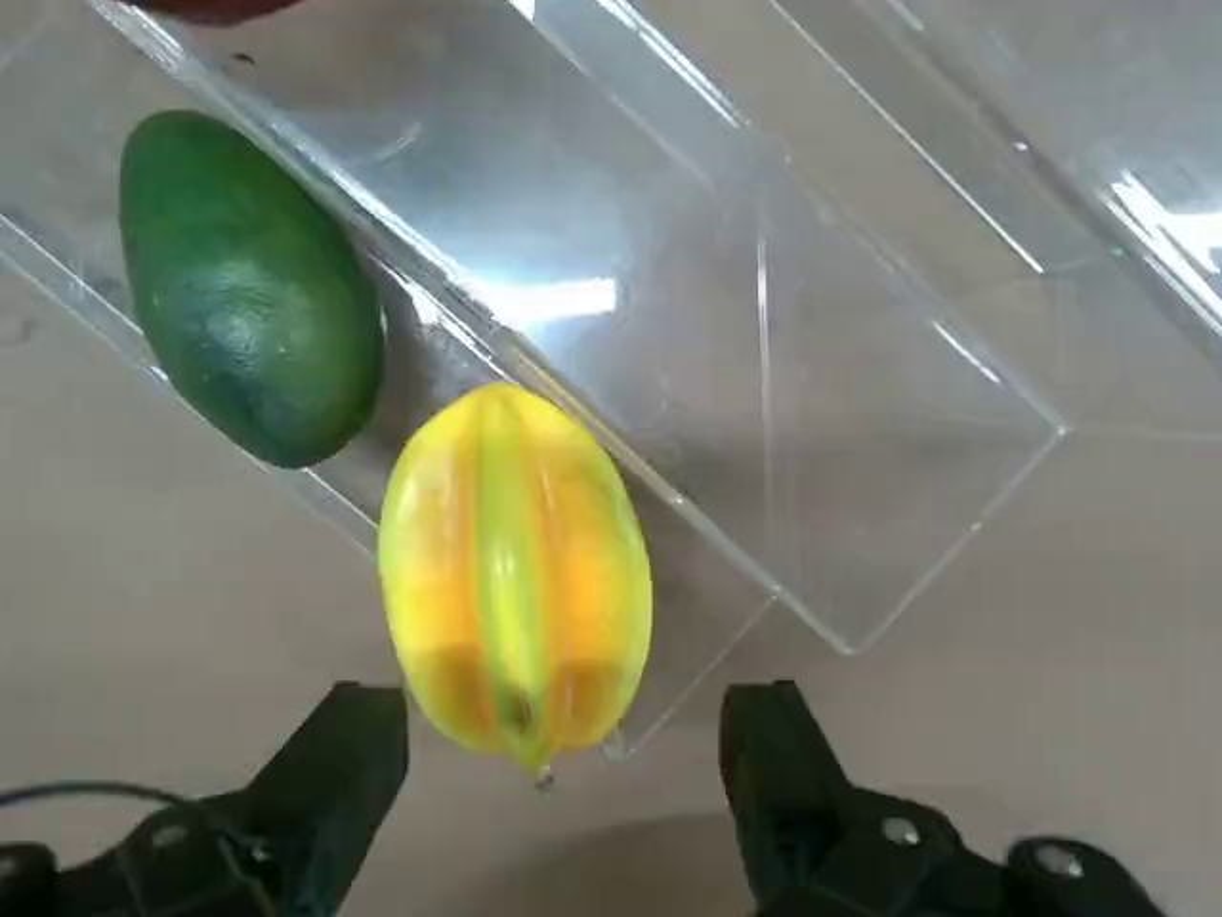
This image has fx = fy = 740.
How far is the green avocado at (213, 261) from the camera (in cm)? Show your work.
Real size: about 8.5 cm
Opposite edges: (123, 171), (367, 416)
Apparent size = sqrt((367 - 123)^2 + (416 - 171)^2) = 346 px
Distance = focal length * real size / apparent size = 740 * 8.5 / 346 = 18.2 cm
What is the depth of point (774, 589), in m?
0.277
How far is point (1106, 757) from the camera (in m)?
0.293
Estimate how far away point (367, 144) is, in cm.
25.0
